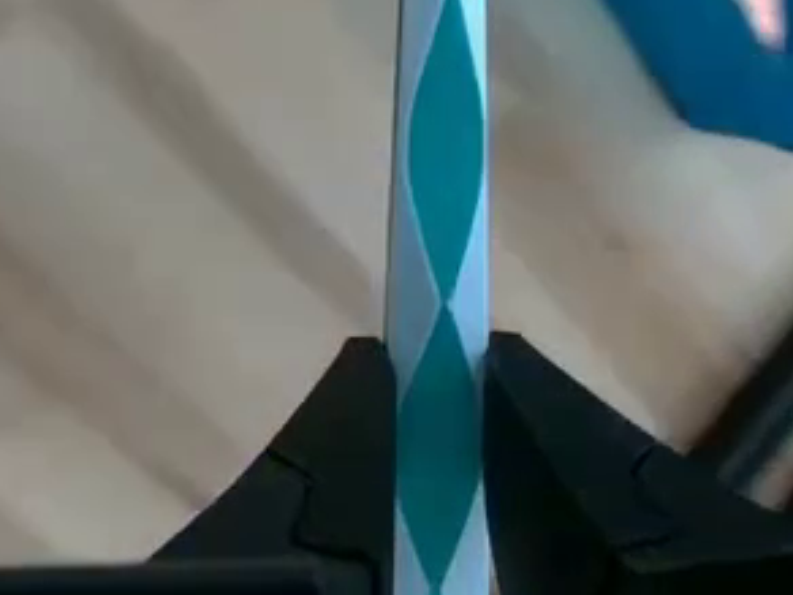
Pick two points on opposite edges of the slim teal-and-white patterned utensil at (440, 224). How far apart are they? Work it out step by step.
Real size ≈ 1.1 cm
Endpoints: (389, 224), (487, 224)
Size in pixels = 487 - 389 = 98 px
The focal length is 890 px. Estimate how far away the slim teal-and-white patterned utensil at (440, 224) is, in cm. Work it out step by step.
Distance from the camera = focal length * real size / size in pixels = 890 * 1.1 / 98 = 10.0 cm
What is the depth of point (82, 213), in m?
0.269
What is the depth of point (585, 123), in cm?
32.3
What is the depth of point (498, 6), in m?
0.310
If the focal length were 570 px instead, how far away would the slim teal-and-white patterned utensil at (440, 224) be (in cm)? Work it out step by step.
Distance from the camera = focal length * real size / size in pixels = 570 * 1.1 / 98 = 6.4 cm
